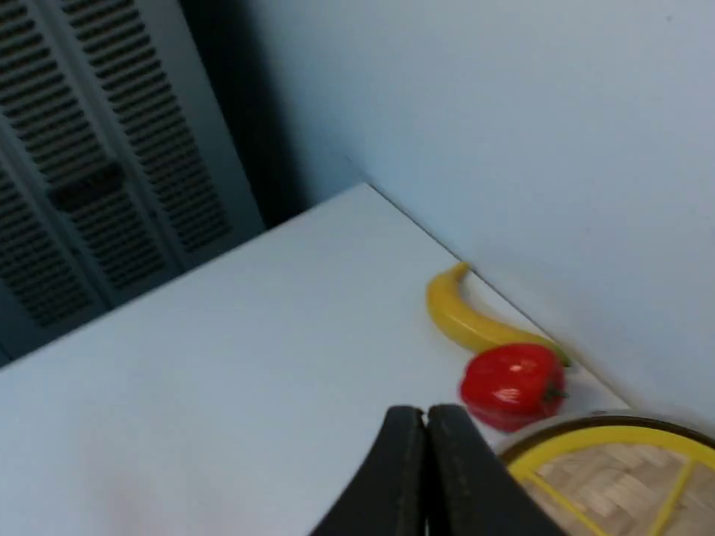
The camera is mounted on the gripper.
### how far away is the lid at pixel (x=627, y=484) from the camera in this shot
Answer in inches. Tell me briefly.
The camera is separated from the lid at pixel (x=627, y=484) by 19 in.

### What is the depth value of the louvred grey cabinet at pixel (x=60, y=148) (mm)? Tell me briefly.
Looking through the camera, the louvred grey cabinet at pixel (x=60, y=148) is about 857 mm away.

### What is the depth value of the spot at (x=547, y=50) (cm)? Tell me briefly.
The distance from the camera to the spot at (x=547, y=50) is 48 cm.

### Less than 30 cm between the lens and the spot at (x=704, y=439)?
no

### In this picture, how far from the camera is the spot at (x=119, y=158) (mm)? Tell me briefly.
Relative to the camera, the spot at (x=119, y=158) sits at a depth of 900 mm.

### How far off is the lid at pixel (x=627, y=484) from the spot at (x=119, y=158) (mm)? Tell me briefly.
Straight-line distance, the spot at (x=119, y=158) to the lid at pixel (x=627, y=484): 721 mm.

